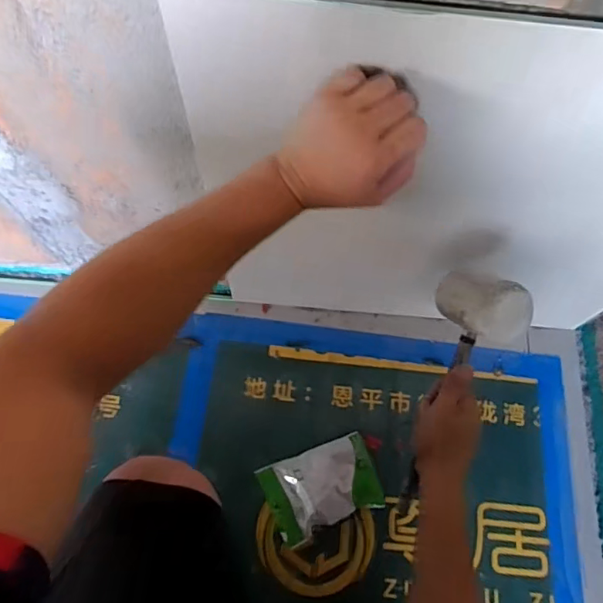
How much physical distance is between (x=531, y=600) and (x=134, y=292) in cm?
71.2

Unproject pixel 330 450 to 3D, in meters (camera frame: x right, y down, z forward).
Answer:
(0.043, 0.223, 0.764)

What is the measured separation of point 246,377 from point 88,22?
1.818 ft

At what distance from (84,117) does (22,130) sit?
0.259ft

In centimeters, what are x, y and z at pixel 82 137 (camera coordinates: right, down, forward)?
(-23.0, -17.3, 53.8)

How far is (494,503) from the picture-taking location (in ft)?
2.506

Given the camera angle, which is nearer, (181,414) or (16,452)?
(16,452)

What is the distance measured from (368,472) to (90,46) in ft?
2.113

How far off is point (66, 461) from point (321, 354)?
0.563 metres

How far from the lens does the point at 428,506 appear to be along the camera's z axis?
52.5cm

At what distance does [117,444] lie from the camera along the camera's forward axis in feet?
2.552

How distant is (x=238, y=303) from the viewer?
2.805 feet

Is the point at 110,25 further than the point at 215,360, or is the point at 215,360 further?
the point at 215,360

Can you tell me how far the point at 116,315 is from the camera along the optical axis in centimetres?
34.2

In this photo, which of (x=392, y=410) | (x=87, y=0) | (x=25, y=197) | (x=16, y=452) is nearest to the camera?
(x=16, y=452)

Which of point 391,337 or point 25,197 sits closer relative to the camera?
point 25,197

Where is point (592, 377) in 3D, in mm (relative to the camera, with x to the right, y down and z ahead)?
(488, 128, 838)

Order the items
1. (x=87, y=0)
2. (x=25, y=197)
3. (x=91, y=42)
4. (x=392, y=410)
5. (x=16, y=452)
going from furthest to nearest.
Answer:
1. (x=392, y=410)
2. (x=25, y=197)
3. (x=91, y=42)
4. (x=87, y=0)
5. (x=16, y=452)

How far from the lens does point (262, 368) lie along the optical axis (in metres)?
0.834

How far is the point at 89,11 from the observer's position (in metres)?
0.392

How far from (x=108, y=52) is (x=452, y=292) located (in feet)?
1.362

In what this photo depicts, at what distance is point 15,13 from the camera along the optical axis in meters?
0.401

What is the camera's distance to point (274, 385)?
82.9 cm
